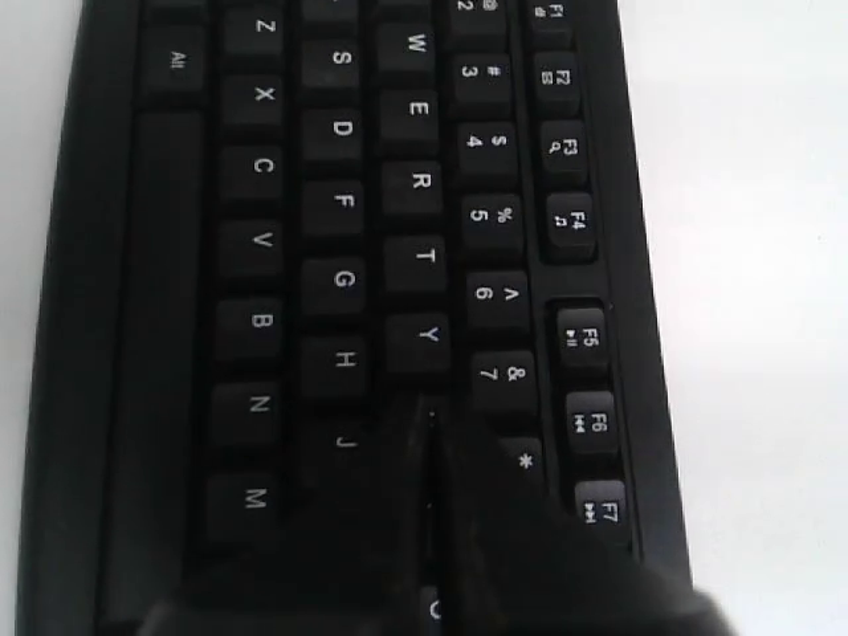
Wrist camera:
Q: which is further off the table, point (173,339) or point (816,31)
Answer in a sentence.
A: Point (173,339) is higher.
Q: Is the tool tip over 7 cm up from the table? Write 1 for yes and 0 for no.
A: 0
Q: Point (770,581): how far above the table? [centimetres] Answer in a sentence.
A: It's 0.0 cm up.
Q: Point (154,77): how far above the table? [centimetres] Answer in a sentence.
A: Its height is 1.8 cm.
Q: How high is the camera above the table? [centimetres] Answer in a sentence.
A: The camera is at 17.0 cm.
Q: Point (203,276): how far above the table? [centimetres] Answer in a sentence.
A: It's 1.9 cm up.
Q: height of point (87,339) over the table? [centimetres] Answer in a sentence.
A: It's 1.7 cm up.
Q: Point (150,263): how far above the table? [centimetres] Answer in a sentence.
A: Its height is 1.9 cm.
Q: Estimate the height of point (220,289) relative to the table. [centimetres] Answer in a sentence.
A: It's 1.9 cm up.
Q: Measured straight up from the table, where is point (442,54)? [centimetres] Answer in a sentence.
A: Its height is 1.9 cm.
